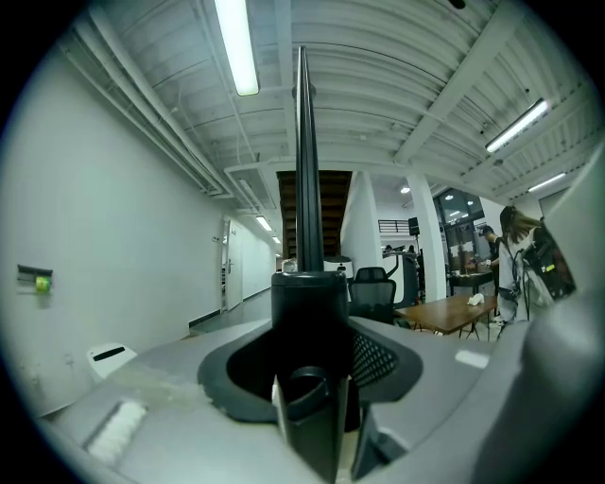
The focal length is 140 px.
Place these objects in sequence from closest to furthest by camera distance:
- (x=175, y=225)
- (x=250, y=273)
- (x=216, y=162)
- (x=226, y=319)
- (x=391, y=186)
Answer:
(x=175, y=225), (x=216, y=162), (x=226, y=319), (x=391, y=186), (x=250, y=273)

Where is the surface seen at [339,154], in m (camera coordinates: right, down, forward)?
(0.494, -1.268, 1.804)

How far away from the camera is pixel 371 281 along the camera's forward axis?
1.441 m

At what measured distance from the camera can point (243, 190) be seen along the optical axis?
2430 mm

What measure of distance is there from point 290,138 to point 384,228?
129.44 inches

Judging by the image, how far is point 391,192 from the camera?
9.721 feet

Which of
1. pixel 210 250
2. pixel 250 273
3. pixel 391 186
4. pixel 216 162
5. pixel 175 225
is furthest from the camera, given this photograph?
pixel 250 273

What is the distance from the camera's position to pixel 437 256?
1.581 m

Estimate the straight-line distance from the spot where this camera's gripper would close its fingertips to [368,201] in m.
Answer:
2.175

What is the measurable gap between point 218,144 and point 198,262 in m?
1.872

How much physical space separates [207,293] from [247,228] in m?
2.132

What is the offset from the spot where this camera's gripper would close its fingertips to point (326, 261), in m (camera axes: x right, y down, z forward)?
(0.366, 0.251, 2.331)

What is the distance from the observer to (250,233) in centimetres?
396.0

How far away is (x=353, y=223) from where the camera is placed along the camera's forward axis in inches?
100.96

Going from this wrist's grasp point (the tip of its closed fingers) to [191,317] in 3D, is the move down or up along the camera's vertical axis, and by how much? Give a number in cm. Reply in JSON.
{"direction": "down", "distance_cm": 106.5}

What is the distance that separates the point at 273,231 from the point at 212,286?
220.5cm

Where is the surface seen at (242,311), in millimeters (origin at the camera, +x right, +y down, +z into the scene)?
(-1340, 1455, 2759)

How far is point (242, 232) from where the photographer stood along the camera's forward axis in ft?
12.077

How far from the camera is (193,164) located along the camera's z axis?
147.1cm

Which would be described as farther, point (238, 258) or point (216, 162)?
point (238, 258)

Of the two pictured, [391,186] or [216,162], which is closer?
[216,162]

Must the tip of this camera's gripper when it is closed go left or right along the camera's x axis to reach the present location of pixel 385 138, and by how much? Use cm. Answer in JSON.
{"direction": "right", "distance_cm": 111.1}

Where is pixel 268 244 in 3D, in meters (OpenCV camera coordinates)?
(-1.142, 0.018, 4.448)

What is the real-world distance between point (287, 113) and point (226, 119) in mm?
780

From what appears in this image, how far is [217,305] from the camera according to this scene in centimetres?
249.7

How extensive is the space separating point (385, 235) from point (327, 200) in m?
2.094

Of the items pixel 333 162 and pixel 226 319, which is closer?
pixel 333 162
